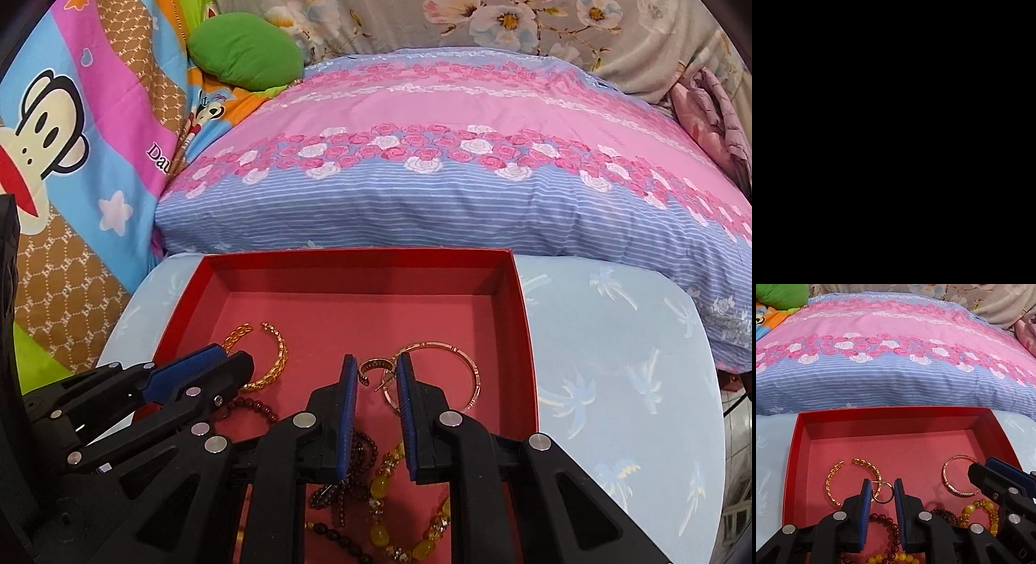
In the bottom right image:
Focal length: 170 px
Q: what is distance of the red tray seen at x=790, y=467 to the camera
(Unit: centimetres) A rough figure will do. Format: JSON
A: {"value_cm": 12}
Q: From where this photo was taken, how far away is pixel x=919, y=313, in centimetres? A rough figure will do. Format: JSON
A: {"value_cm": 55}
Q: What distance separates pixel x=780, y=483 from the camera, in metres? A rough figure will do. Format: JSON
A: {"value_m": 0.15}
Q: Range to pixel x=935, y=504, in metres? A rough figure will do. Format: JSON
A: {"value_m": 0.16}
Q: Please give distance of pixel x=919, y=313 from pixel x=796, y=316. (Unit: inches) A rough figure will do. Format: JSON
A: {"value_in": 18}
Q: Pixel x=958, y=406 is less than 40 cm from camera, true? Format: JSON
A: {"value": true}
